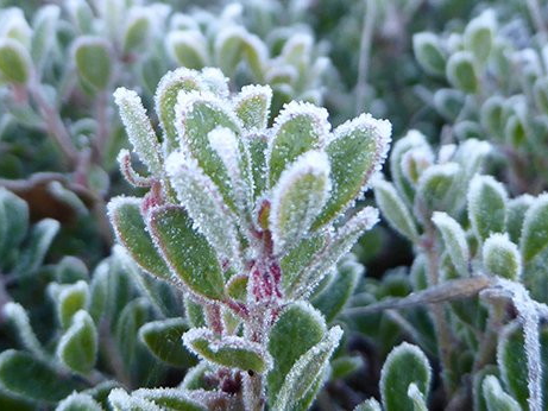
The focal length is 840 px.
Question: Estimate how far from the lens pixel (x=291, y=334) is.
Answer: 154 mm

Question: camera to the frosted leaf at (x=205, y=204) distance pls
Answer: 122 mm

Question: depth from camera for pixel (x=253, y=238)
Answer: 128 mm

